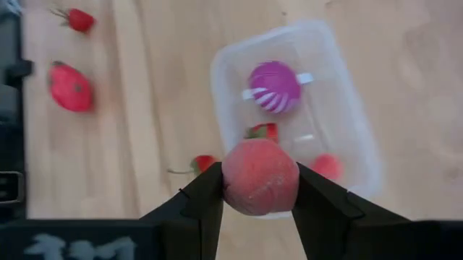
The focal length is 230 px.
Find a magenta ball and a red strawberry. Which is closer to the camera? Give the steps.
Magenta ball: at (273, 84), depth ≈ 22.5 cm
Red strawberry: at (69, 86), depth ≈ 30.8 cm
Comparison: 22.5 < 30.8
Closer to the camera: magenta ball
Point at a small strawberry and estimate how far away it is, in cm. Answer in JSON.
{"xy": [79, 20], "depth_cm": 35.0}
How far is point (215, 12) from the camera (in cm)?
31.2
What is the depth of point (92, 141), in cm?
32.8
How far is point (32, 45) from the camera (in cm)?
39.4
